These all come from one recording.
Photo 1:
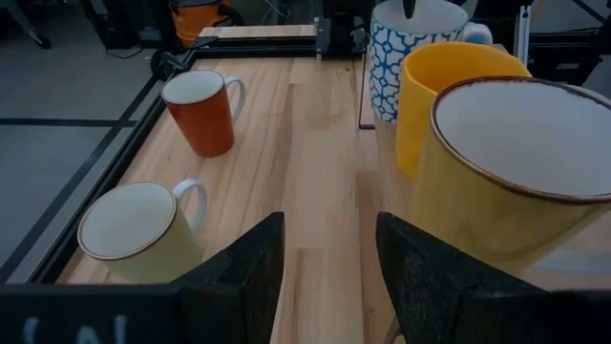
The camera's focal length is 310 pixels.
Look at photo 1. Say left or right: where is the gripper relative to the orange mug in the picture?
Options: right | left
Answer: right
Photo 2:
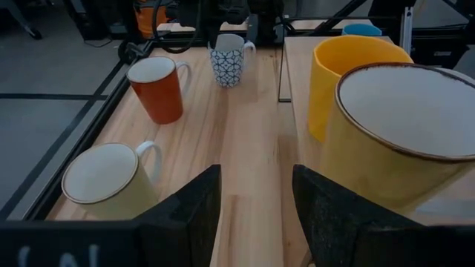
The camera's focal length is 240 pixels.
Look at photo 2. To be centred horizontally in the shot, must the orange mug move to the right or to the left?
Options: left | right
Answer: right
